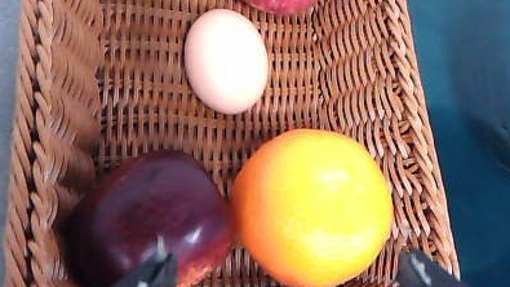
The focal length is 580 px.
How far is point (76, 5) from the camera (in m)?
0.288
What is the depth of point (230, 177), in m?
0.315
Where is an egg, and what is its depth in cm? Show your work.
Position in the image: (226, 56)
Endpoints: (226, 9), (226, 113)
Size in pixels = 113 - 9 = 104 px
True size ≈ 5.5 cm
Distance = focal length * true size / size in pixels = 580 * 5.5 / 104 = 30.7 cm
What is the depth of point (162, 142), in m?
0.308
